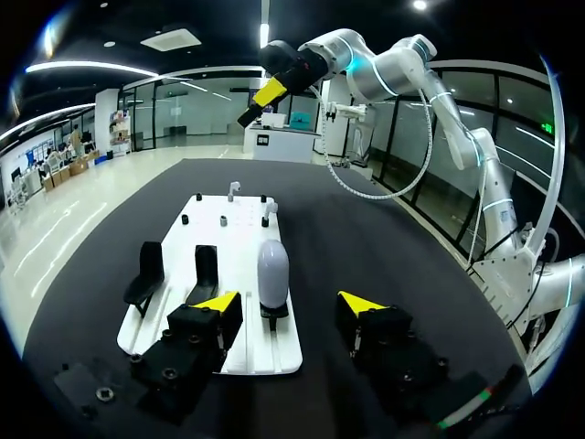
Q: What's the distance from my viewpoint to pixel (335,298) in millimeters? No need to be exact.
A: Roughly 180 millimetres from the viewpoint.
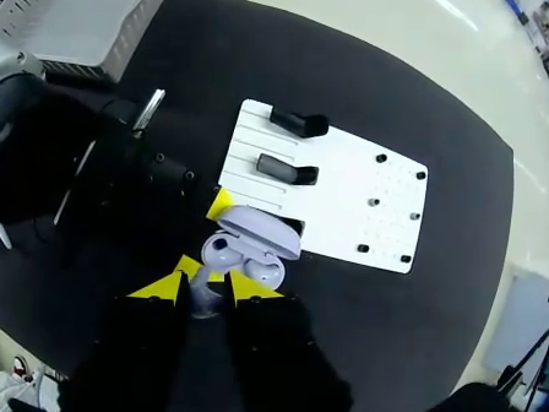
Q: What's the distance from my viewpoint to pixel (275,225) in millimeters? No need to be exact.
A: Roughly 136 millimetres from the viewpoint.
